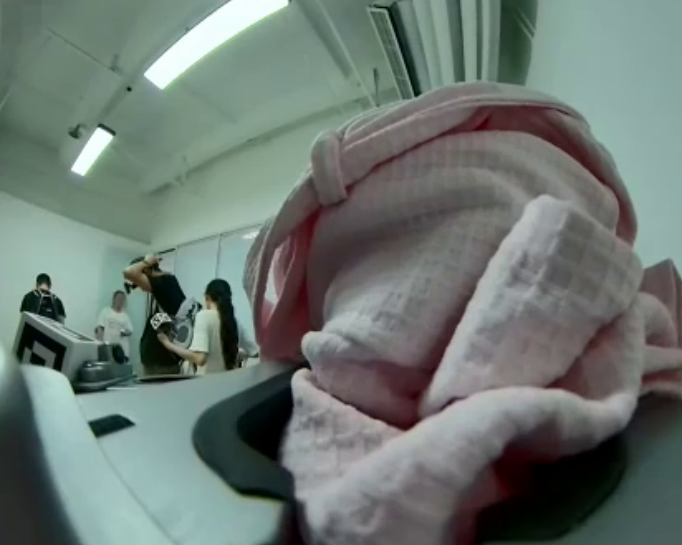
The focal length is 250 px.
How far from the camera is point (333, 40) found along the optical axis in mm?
1576

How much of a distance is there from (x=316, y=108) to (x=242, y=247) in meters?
1.871

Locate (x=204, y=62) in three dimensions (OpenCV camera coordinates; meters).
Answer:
(-1.425, -1.861, 1.803)

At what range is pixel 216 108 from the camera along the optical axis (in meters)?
2.459

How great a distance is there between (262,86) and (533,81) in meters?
2.511

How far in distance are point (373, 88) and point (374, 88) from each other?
0.061 ft

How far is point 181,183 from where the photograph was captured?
3659 millimetres

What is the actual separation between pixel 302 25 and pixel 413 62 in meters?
0.980

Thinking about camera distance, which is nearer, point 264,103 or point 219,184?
point 264,103

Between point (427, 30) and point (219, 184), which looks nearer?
point (427, 30)

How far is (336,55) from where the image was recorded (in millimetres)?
1737

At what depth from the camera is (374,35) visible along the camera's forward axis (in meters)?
1.505

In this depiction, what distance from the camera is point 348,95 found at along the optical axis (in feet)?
7.334

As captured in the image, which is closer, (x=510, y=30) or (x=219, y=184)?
(x=510, y=30)

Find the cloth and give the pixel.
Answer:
[452,300]

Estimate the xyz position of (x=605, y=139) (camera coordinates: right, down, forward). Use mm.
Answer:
(1052, -511, 546)

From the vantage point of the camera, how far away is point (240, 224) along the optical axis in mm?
3027

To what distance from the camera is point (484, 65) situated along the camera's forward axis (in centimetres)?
105.7
